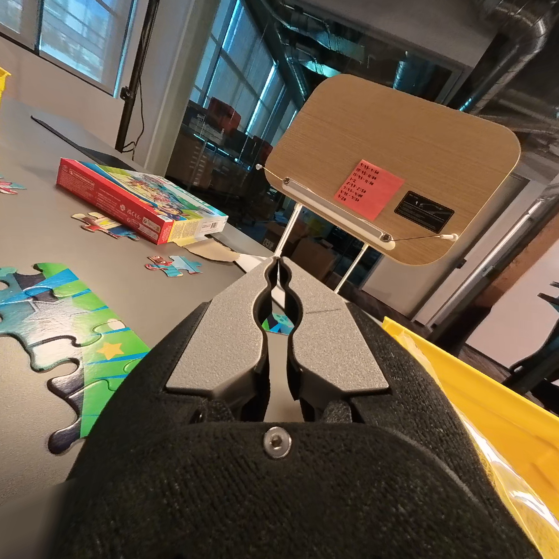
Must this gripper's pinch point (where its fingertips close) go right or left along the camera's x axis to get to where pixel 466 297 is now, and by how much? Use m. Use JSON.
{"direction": "right", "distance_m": 1.962}

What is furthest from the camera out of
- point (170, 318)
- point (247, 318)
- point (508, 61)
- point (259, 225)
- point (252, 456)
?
point (259, 225)

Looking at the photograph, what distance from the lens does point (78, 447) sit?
0.120m

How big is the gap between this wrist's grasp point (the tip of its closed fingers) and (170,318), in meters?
0.142

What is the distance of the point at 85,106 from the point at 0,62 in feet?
2.158

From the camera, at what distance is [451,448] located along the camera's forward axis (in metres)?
0.052

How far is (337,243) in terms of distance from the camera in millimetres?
4194

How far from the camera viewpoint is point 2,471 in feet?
0.333

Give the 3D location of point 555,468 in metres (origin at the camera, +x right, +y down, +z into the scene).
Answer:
(0.256, 0.176, 0.218)

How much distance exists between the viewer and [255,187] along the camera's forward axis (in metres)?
4.111

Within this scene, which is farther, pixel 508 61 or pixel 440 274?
pixel 440 274

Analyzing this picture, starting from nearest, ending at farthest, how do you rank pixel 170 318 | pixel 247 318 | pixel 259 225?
pixel 247 318 → pixel 170 318 → pixel 259 225

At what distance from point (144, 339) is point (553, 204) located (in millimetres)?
3299

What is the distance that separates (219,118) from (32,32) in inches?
81.30

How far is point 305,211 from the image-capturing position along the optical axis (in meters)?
4.358

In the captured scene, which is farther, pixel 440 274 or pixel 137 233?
pixel 440 274

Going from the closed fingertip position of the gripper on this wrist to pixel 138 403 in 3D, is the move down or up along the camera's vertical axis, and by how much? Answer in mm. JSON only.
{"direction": "down", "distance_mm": 46}

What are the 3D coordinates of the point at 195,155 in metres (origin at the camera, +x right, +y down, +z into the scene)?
(-1.262, -1.863, 3.511)

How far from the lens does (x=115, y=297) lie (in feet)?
0.712

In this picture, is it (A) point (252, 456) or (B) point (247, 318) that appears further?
(B) point (247, 318)

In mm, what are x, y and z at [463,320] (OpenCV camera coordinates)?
(1874, 419, 2383)

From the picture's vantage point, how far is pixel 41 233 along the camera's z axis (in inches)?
9.48

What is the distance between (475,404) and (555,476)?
0.292 ft

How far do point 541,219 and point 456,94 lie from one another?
5.339ft

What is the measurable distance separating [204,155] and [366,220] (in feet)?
13.033

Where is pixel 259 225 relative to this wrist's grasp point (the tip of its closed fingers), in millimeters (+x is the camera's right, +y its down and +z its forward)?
(-367, -986, 4163)

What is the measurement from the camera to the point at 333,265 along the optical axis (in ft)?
10.268
